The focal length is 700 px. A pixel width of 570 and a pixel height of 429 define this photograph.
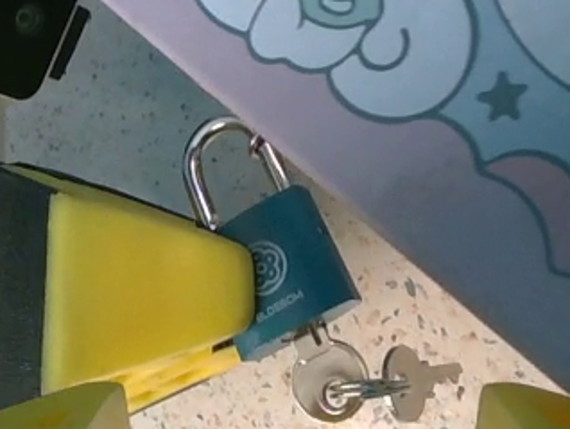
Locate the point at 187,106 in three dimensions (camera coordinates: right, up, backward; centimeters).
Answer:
(-3.5, 3.9, -25.2)

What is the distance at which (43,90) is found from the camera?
312mm

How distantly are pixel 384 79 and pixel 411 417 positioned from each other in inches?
4.78

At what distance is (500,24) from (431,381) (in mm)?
125

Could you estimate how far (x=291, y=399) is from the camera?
218 millimetres

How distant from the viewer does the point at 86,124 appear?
0.954ft

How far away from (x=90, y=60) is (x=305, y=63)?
0.214 meters

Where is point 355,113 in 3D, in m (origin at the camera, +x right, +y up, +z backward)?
(0.010, 0.014, -0.094)

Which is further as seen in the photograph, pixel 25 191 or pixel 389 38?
pixel 25 191

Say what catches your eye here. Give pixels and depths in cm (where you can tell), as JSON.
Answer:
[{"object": "silver key", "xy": [334, 379]}, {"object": "padlock", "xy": [287, 268], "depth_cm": 12.6}]

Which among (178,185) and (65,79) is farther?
(65,79)

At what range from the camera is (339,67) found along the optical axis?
0.314ft

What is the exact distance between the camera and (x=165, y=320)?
125mm

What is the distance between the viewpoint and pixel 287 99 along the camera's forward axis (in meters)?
0.100

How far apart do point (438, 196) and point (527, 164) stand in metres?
0.012

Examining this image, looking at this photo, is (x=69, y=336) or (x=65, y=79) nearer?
(x=69, y=336)

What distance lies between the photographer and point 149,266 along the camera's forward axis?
0.125 m

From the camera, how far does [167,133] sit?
0.848 ft
